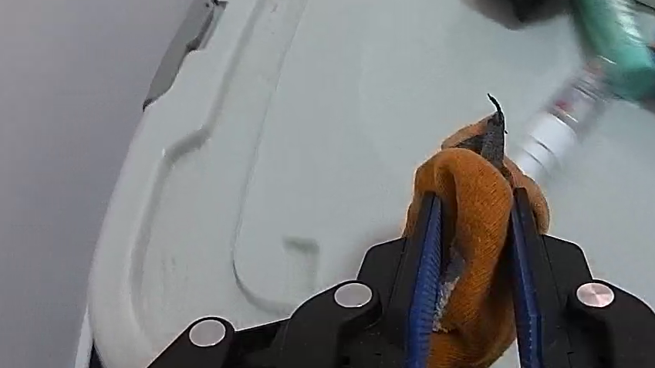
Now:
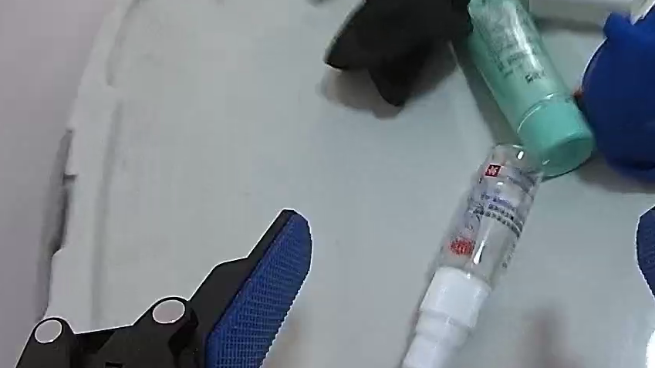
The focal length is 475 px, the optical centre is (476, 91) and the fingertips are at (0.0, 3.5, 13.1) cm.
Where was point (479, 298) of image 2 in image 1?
[568, 143]
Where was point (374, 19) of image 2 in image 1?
out of view
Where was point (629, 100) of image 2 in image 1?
out of view
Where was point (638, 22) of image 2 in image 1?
out of view
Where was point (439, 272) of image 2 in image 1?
[542, 116]
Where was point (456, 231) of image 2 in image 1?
[556, 98]
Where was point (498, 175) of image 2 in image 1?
[593, 72]
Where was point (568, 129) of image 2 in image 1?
[646, 61]
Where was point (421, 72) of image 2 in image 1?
[543, 4]
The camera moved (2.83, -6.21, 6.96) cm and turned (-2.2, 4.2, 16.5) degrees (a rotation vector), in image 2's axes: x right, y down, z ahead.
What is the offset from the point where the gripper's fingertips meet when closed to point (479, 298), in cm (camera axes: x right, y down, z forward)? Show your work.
In image 1: (568, 143)
Lens distortion: large, but it has little effect on this depth
Corrected for the turn = (568, 143) rotated by (2.2, -4.2, -16.5) degrees = (541, 101)
Shift in y = 101 - 298 = -197 px
Pixels from centre = 101 - 91 = 10 px
Depth = (focal length * move down - pixels from centre * move ahead) / shift = (475 * (-6.21) - 10 * 6.96) / (-197) = (-2949.75 - 69.6) / (-197) = -3019.35 / (-197) = 15.3 cm
Right of the camera ~ 0.1 cm
Down from the camera ~ 7.2 cm
Offset = (right, down, depth) - fingertips = (0.1, 7.2, 15.3) - (0.0, 3.5, 13.1) = (0.1, 3.7, 2.2) cm
Between the fingers? no
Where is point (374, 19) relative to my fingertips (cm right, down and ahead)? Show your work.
In image 1: out of view, so can't triangulate
Estimated depth ~ 21.1 cm
Right of the camera = (x - centre x) * depth / focal length = (374 - 476) * 21.1 / 475 = -4.5 cm
Down from the camera = (y - centre y) * depth / focal length = (19 - 91) * 21.1 / 475 = -3.2 cm
Offset = (right, down, depth) - fingertips = (-4.5, -3.2, 21.1) - (0.0, 3.5, 13.1) = (-4.5, -6.7, 8.0) cm
Between the fingers? no
